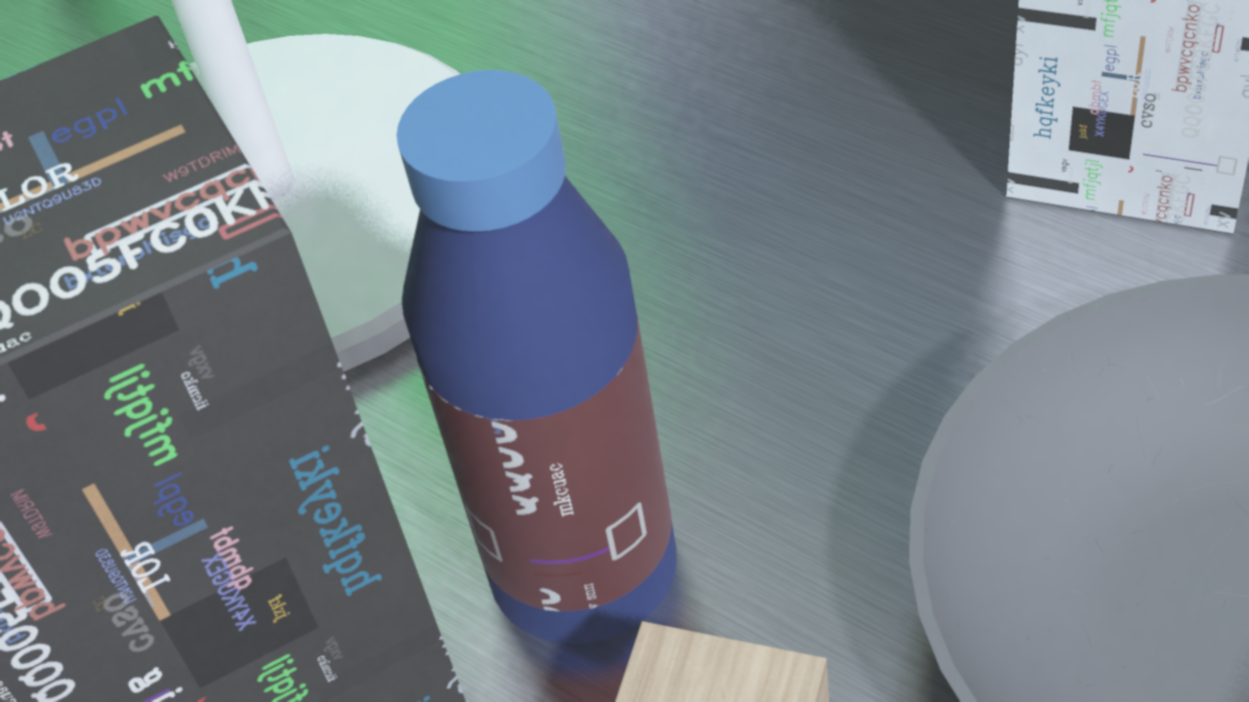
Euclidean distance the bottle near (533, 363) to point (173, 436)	7.5 cm
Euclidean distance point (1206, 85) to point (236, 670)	27.6 cm
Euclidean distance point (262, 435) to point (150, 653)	5.6 cm
